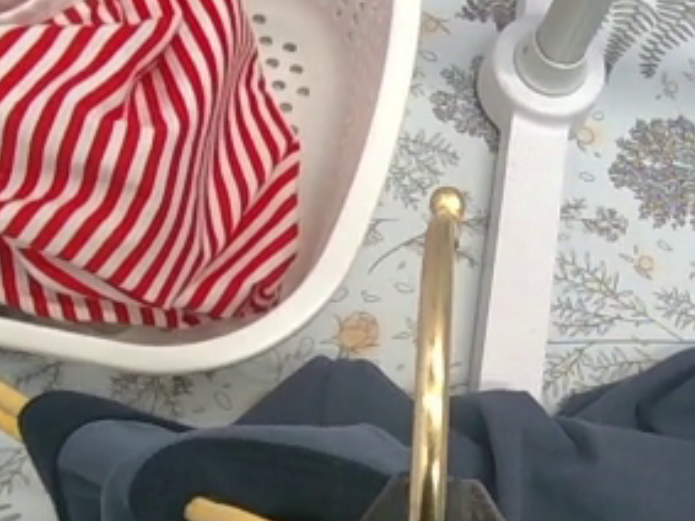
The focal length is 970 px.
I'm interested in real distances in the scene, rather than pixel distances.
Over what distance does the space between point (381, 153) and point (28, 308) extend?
14.8 cm

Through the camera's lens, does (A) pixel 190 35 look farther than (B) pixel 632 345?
No

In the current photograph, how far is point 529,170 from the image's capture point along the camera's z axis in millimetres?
455

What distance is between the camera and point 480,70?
481 millimetres

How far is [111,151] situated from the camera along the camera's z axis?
0.349 metres

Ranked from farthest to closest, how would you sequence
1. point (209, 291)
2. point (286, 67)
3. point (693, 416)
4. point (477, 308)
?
point (286, 67) → point (477, 308) → point (693, 416) → point (209, 291)

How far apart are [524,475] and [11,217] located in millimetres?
210

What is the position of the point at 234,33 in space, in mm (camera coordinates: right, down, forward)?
(-45, -91, 414)

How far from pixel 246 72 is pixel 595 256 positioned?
0.183 m

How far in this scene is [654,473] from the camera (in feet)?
1.241

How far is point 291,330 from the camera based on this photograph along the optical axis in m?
0.349

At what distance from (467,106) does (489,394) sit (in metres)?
0.163

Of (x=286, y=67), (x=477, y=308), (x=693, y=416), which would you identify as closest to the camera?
(x=693, y=416)

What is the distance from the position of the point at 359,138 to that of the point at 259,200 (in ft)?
0.168

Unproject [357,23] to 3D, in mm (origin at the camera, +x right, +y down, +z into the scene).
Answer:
(6, -107, 461)

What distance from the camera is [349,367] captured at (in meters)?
0.398

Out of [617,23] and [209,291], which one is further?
[617,23]

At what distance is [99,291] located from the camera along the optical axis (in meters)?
0.371

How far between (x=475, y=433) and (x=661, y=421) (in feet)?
0.326

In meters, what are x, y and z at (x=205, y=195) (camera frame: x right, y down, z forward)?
(-0.056, -0.025, 0.397)

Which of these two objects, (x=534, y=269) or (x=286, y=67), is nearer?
(x=534, y=269)

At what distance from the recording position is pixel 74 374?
1.403ft

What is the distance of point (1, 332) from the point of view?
0.343m
